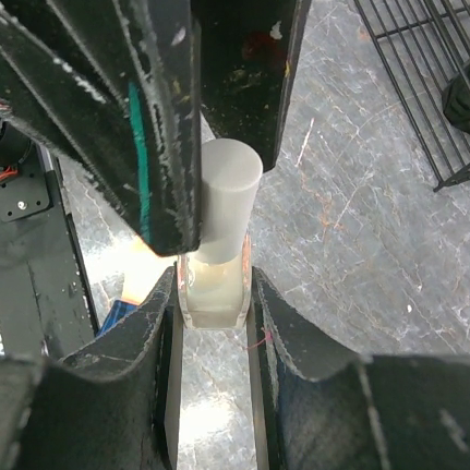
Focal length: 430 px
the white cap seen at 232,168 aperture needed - 1.2 centimetres
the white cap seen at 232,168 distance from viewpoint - 9.2 centimetres
